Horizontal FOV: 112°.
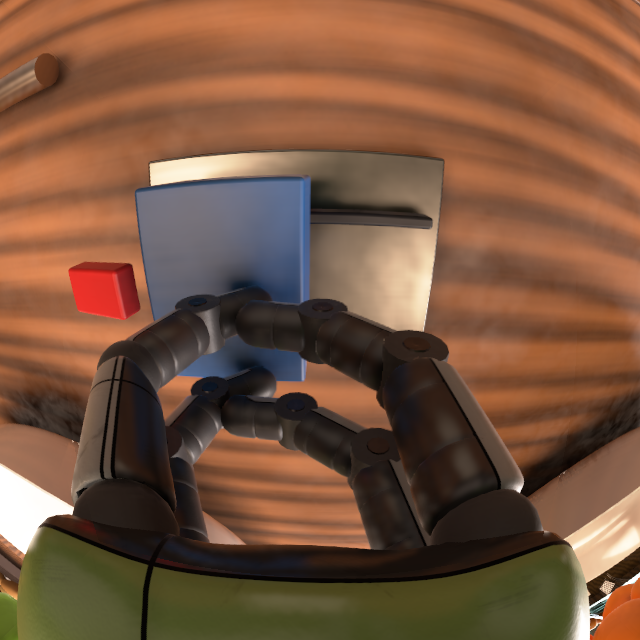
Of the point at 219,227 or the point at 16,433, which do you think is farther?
the point at 16,433

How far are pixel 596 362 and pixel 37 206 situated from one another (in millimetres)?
527

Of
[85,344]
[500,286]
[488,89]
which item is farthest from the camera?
[85,344]

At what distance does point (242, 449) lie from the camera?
0.287 metres

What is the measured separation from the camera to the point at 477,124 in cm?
16.4

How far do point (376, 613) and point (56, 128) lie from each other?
0.297 metres

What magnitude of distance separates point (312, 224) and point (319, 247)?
0.015m

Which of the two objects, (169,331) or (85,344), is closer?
(169,331)

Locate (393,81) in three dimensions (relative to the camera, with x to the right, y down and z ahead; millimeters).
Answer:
(44, -142, 156)

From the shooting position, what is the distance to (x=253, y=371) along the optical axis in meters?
0.135

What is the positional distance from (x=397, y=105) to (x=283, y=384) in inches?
8.37

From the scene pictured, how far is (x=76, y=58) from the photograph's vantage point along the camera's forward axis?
13.4cm

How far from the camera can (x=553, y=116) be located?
0.508 ft

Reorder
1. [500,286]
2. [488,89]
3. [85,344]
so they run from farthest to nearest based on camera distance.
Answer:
[85,344] > [500,286] > [488,89]

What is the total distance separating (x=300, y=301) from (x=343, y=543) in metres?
0.401

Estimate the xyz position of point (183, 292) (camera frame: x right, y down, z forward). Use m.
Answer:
(-0.058, -0.012, 0.129)

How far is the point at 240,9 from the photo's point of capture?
0.434 ft

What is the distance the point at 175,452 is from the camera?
0.297ft

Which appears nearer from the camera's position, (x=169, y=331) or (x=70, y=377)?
(x=169, y=331)

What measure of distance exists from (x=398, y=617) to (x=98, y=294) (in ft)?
0.518

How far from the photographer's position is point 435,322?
22.6cm

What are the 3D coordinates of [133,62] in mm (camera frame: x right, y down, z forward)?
(-123, -170, 143)

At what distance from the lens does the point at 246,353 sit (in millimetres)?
142
